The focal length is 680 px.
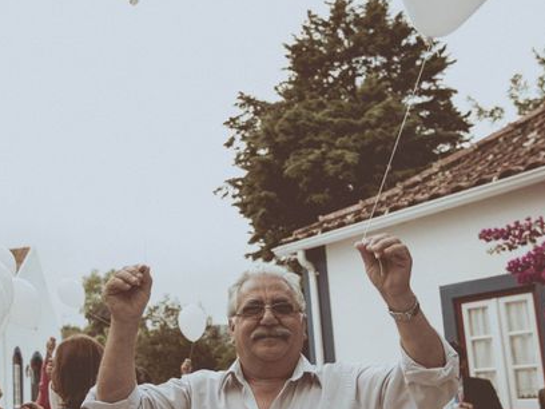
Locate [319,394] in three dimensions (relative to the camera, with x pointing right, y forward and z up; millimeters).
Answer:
(144, 2069, -583)

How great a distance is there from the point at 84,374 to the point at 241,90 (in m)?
17.8

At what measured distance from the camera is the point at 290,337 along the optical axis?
2.12 metres

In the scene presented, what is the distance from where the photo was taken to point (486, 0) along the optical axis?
2842 millimetres

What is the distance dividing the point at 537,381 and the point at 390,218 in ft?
7.47

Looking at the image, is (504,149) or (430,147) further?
(430,147)

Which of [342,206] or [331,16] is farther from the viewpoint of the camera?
[331,16]

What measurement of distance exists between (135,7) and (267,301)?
1264 millimetres

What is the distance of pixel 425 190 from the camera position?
8.16 metres

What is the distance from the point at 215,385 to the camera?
2.16 meters

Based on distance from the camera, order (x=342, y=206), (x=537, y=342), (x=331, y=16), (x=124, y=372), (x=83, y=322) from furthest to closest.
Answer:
(x=83, y=322)
(x=331, y=16)
(x=342, y=206)
(x=537, y=342)
(x=124, y=372)

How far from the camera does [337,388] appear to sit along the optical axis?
6.84 ft

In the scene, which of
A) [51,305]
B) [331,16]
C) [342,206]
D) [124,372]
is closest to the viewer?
[124,372]

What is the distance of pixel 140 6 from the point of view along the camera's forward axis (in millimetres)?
2637

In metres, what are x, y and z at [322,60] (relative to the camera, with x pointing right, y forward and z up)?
(1.42, 19.77, 4.11)

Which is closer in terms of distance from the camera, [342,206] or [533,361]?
[533,361]

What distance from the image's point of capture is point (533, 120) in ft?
28.2

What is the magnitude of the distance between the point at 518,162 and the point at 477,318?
63.9 inches

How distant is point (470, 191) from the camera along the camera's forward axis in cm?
686

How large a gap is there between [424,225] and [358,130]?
10174 mm

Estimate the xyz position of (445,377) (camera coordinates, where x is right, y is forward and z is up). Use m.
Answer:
(0.48, 1.92, -0.49)

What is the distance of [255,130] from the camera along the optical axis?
60.8 ft

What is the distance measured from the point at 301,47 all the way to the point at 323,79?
1193 mm
